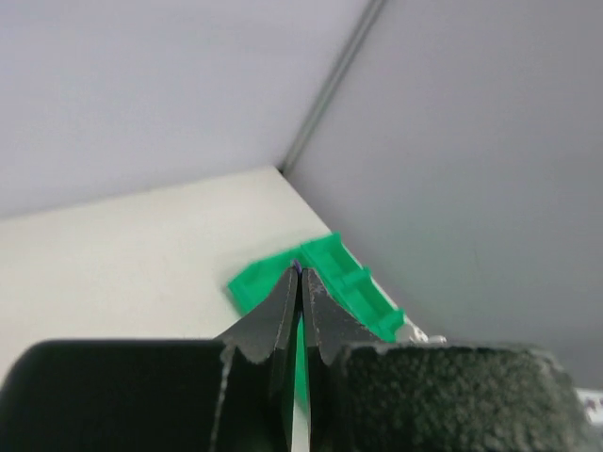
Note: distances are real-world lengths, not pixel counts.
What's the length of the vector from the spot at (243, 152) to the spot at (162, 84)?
13.2 inches
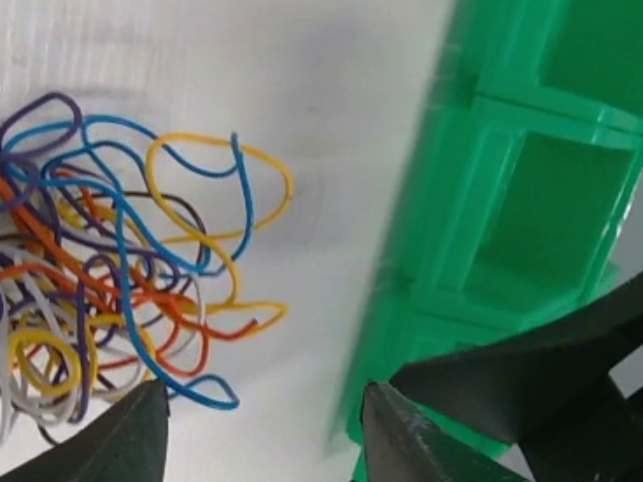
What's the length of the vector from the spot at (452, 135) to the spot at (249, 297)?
6.0 inches
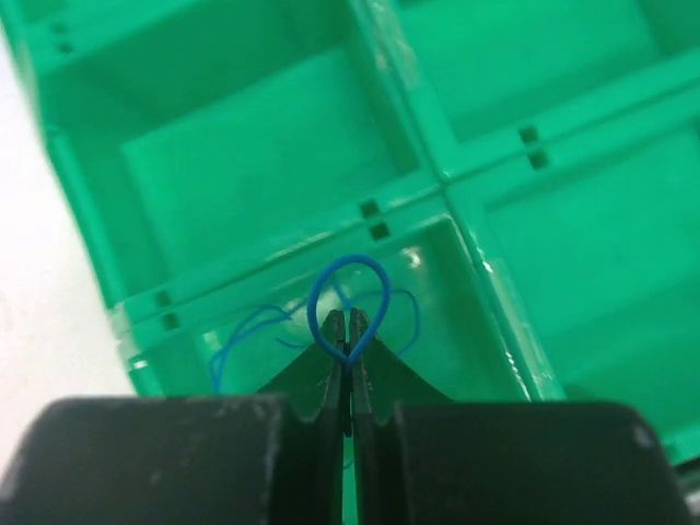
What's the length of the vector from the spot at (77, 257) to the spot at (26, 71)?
4.3 inches
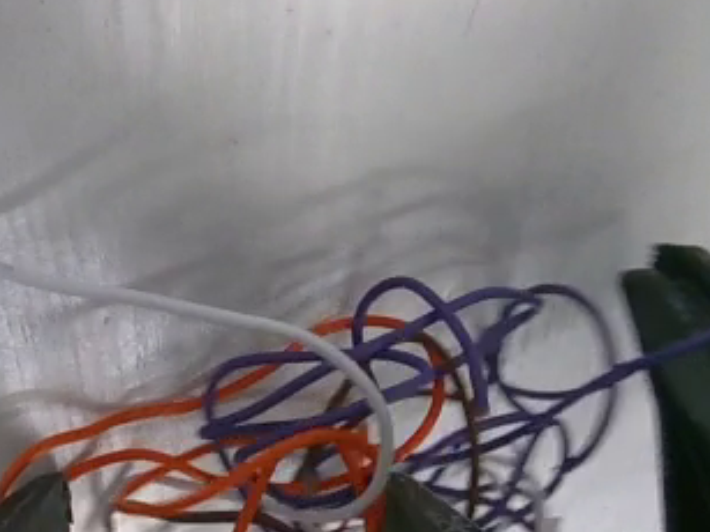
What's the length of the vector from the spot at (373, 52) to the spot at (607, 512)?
7.0 inches
